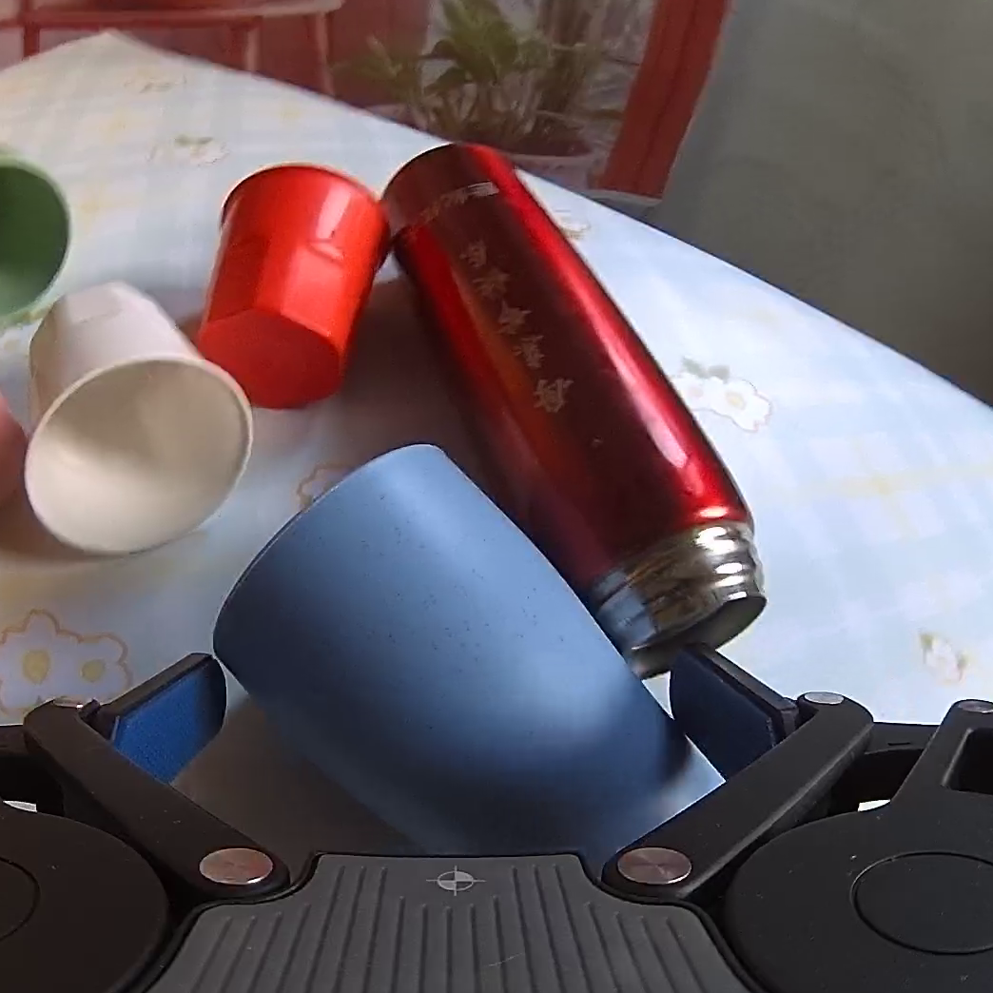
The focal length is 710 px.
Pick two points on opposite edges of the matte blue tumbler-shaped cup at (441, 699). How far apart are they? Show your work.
Real size ≈ 5.3 cm
Edge pixels: (346, 787), (567, 585)
Size in pixels = sqrt((567 - 346)^2 + (787 - 585)^2) = 299 px
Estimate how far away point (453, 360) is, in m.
0.220
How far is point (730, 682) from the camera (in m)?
0.110
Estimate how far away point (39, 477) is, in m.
0.165
